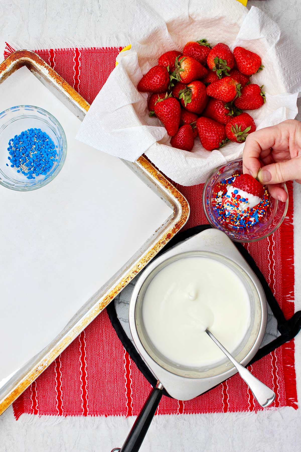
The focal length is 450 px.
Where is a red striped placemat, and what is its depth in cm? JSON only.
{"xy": [99, 343], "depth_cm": 56.2}
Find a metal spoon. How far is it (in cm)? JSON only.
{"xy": [248, 378], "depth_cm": 45.2}
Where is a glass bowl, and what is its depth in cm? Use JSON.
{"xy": [255, 229], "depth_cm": 53.0}
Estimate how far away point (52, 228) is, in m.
0.54
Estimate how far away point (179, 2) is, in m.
0.49
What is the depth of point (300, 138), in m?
0.49
